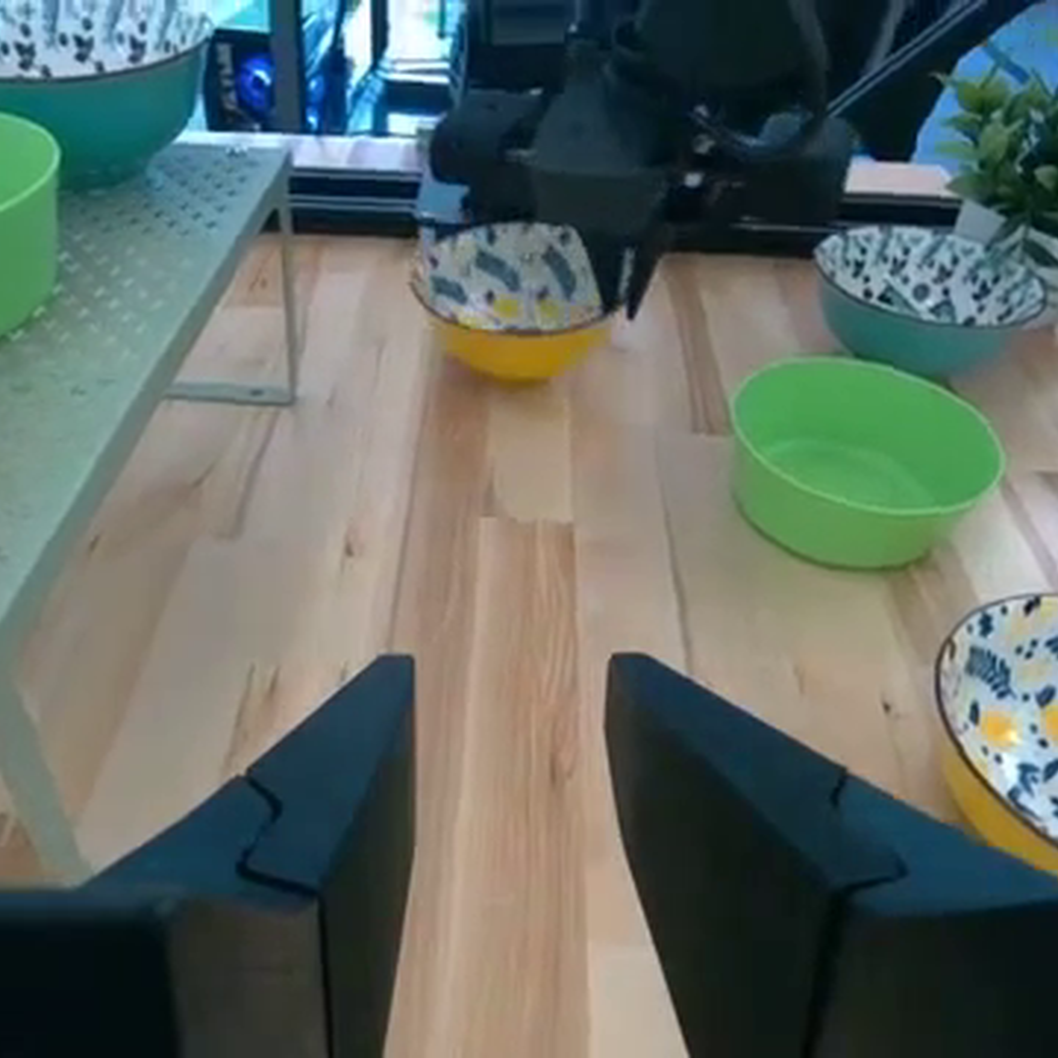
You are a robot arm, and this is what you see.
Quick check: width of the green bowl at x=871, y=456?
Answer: 11.5 centimetres
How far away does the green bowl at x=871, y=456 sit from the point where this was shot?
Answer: 47.6 centimetres
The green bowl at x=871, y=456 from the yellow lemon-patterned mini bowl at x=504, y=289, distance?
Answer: 21.8 centimetres
